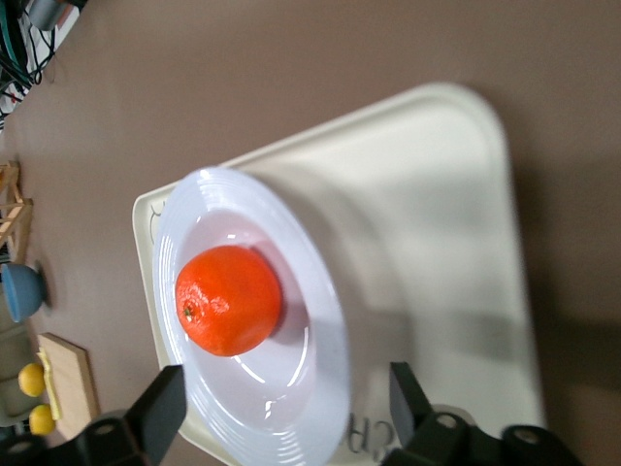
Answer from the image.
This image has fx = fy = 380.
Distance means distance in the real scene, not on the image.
| the spot at pixel [375, 227]–the spot at pixel [182, 380] distance | 12.7 centimeters |
| 3D dist the spot at pixel [495, 156] to the spot at pixel [87, 404] | 77.4 centimeters |
| sensor-to-spot at pixel [87, 404] distance | 66.6 centimeters |
